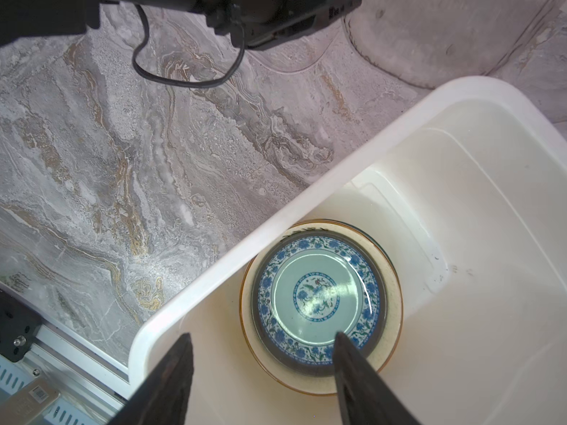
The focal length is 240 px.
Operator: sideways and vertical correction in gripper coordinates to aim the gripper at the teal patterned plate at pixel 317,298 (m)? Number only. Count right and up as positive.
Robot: [+0.067, -0.127]
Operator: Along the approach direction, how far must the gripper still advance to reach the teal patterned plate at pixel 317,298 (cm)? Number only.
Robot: 15.1
